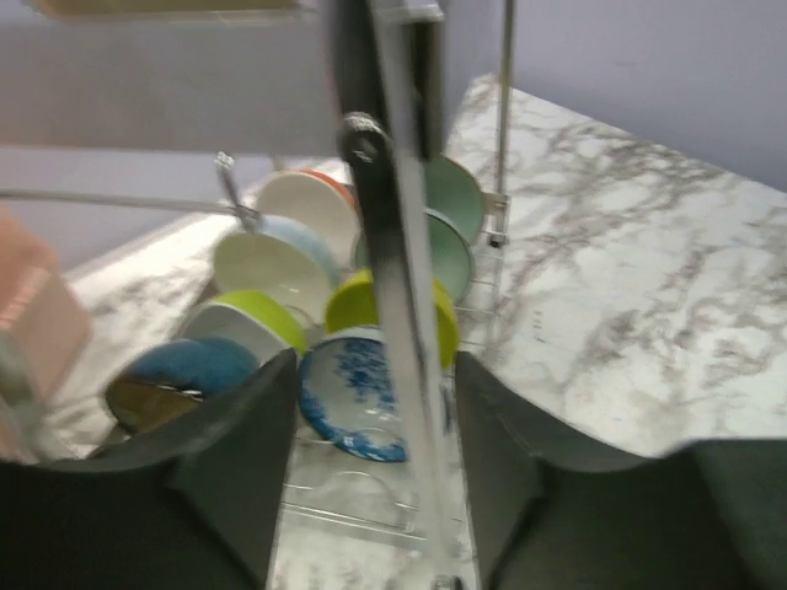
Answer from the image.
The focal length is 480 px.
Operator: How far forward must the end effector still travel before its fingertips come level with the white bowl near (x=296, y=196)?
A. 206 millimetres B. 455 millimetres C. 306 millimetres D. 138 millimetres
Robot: C.
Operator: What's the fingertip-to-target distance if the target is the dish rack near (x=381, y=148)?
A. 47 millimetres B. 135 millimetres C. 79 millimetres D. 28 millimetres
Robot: C.
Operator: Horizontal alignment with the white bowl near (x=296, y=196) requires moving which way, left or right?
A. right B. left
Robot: B.
